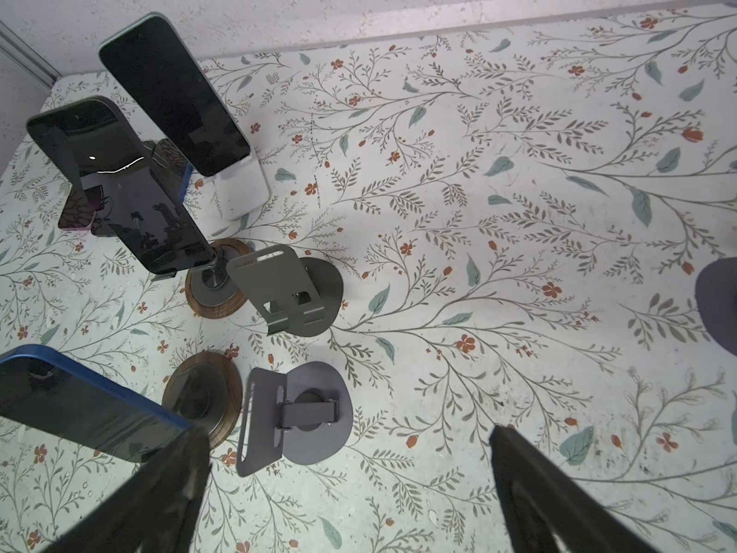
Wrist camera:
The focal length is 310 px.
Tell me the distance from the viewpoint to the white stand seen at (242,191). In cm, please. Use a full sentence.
In camera coordinates, the white stand seen at (242,191) has a depth of 39 cm.
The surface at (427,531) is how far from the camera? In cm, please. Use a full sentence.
Measured from the camera, the surface at (427,531) is 26 cm away.
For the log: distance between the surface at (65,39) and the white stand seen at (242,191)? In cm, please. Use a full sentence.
Taking depth into account, the surface at (65,39) and the white stand seen at (242,191) are 53 cm apart.
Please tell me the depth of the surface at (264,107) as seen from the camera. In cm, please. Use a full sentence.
Seen from the camera, the surface at (264,107) lies at a depth of 44 cm.
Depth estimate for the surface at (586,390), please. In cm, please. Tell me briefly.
The camera depth at the surface at (586,390) is 27 cm.
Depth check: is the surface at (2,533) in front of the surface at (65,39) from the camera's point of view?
Yes
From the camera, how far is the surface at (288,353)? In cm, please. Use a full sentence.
The camera sees the surface at (288,353) at a depth of 32 cm.
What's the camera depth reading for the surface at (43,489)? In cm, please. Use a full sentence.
In camera coordinates, the surface at (43,489) has a depth of 33 cm.
